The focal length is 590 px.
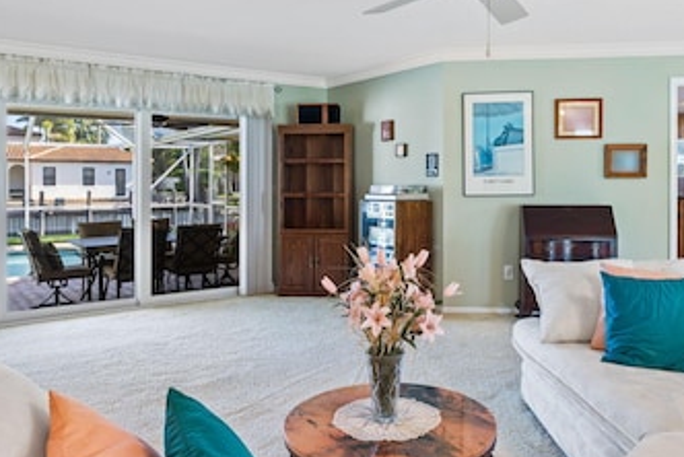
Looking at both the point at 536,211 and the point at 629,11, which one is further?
the point at 536,211

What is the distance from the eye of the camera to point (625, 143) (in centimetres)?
505

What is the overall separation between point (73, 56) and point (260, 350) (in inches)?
123

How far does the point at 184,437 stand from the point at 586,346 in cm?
220

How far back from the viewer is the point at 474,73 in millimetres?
5214

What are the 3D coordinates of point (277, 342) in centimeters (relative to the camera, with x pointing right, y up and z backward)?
(-47, -85, -457)

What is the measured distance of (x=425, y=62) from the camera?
5.39 metres

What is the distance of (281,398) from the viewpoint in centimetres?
343

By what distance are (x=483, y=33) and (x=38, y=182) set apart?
4.29 metres

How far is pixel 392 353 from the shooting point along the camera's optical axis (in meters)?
2.11

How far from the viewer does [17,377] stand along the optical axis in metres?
1.31

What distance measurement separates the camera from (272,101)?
20.8 feet

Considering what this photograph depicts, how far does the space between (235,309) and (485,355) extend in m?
2.58

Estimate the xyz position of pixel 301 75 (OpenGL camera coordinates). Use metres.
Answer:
(-0.42, 1.70, -6.44)

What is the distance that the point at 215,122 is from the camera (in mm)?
6627

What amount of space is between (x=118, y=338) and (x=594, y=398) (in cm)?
370

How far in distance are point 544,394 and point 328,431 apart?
1216mm

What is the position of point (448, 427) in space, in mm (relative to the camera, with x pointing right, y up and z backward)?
(382, -698, -2101)

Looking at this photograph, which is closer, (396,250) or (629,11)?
(629,11)

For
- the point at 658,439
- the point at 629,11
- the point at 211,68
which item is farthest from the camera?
the point at 211,68

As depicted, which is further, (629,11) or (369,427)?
(629,11)

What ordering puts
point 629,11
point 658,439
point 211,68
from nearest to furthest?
point 658,439 < point 629,11 < point 211,68

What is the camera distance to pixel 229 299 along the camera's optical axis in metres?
6.25
